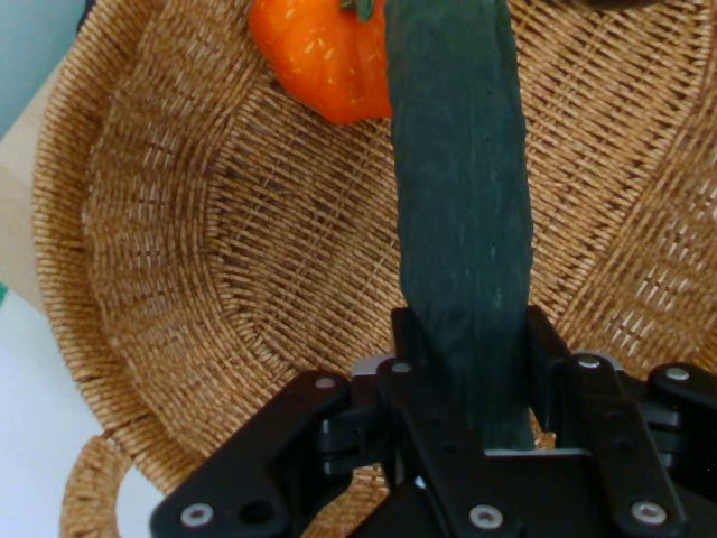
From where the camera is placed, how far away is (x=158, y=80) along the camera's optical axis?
0.863 feet

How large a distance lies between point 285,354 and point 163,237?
0.071 metres

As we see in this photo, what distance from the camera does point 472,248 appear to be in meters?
0.166

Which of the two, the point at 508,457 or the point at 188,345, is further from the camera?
the point at 188,345

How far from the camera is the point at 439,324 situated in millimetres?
169

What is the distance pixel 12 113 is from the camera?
1.008 ft

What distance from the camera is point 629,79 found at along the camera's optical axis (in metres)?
0.288

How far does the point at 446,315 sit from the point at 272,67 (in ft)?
0.484

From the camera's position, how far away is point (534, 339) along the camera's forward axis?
0.545 ft

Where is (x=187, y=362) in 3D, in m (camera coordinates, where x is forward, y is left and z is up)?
(0.278, 0.070, -0.039)

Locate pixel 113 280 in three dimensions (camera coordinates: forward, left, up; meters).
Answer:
(0.265, 0.095, -0.005)

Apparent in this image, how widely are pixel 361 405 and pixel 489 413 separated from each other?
0.039 metres

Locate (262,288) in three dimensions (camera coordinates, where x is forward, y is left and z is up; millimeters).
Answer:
(294, 42, -9)

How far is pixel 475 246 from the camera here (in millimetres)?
166

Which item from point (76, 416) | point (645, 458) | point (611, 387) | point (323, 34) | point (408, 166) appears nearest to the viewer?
point (645, 458)

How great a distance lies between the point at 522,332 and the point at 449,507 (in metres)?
0.084

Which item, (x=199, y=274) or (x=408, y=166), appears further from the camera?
(x=199, y=274)

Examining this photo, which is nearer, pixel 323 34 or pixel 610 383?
pixel 610 383

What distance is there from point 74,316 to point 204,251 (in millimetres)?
62

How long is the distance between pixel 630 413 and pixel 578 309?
0.170 meters

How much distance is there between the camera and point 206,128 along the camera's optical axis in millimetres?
284

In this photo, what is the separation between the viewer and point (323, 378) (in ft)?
0.490

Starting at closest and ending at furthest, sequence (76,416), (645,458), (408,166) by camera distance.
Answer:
1. (645,458)
2. (408,166)
3. (76,416)
